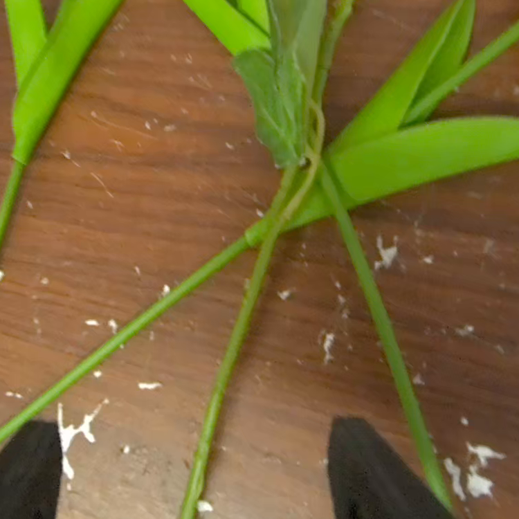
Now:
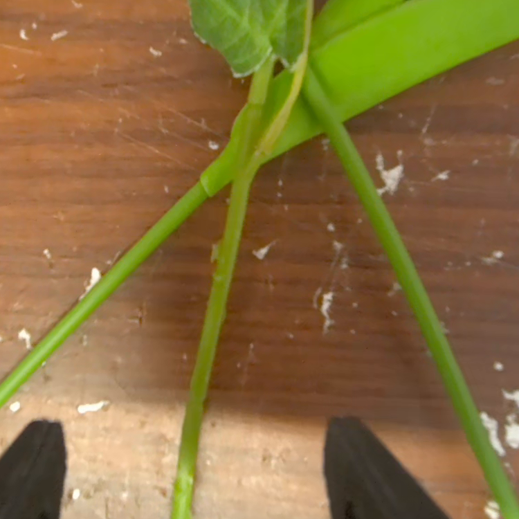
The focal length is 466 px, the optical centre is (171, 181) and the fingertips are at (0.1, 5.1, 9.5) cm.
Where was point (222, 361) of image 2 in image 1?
[244, 371]
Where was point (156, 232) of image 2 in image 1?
[209, 266]
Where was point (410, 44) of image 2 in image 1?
[399, 161]
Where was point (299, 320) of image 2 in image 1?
[306, 350]
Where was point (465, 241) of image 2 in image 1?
[442, 313]
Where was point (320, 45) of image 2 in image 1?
[336, 153]
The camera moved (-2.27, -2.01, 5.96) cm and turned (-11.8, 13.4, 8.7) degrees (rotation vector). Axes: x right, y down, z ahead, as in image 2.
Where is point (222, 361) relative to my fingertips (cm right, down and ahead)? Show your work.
Same point in image 1: (244, 371)
Lens distortion: small
Corrected for the turn = (244, 371) rotated by (11.8, -13.4, -8.7) degrees = (152, 260)
Shift in y = 260 − 361 = -101 px
Pixels from centre = 260 − 181 = 79 px
Depth = (focal length × move down − pixels from centre × move ahead) / shift = (466 × (-2.01) − 79 × 5.96) / (-101) = (-936.66 − 470.84) / (-101) = -1407.5 / (-101) = 13.9 cm
Right of the camera ≈ 1.5 cm
Down from the camera ≈ 5.0 cm
From the fingertips = (right, down, depth) − fingertips = (1.5, 5.0, 13.9) − (0.1, 5.1, 9.5) = (1.4, -0.1, 4.4) cm
Between the fingers? no
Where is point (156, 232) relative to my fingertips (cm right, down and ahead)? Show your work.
Same point in image 1: (209, 266)
Lens distortion: small, but non-square pixels can throw off triangulation
Depth ≈ 13.3 cm
Right of the camera ≈ -0.4 cm
Down from the camera ≈ 1.3 cm
From the fingertips = (right, down, depth) − fingertips = (-0.4, 1.3, 13.3) − (0.1, 5.1, 9.5) = (-0.5, -3.8, 3.8) cm
Between the fingers? no
